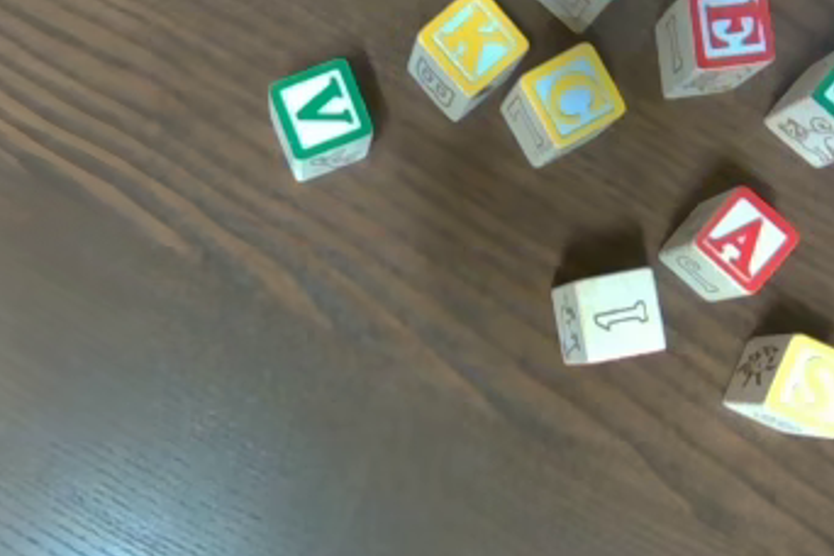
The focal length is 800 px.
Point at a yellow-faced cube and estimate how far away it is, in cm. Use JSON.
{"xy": [798, 381], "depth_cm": 28.3}
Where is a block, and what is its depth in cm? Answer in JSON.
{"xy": [471, 45], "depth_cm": 28.3}
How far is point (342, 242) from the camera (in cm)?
31.2
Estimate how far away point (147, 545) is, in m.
0.312
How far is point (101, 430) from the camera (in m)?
0.312
